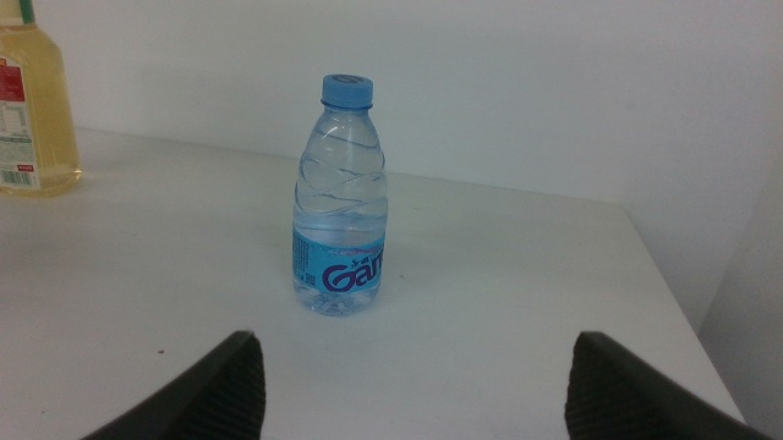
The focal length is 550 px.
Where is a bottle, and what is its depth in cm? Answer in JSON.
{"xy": [340, 203], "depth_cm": 36.5}
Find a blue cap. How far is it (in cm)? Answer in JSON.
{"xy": [346, 92], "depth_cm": 34.6}
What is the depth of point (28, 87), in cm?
46.7
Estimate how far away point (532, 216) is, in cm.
61.2
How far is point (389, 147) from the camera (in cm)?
65.7
